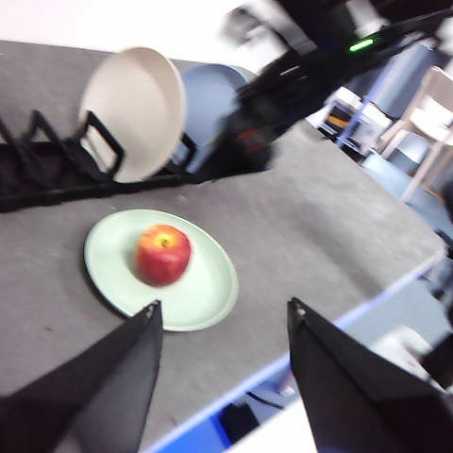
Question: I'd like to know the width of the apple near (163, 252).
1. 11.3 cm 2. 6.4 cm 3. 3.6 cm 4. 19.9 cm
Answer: 2.

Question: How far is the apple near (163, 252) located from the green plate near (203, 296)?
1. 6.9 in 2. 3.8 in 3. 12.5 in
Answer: 2.

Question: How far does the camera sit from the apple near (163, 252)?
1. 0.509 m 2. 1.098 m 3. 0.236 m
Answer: 1.

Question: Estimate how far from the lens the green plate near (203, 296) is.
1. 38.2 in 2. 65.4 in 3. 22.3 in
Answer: 3.

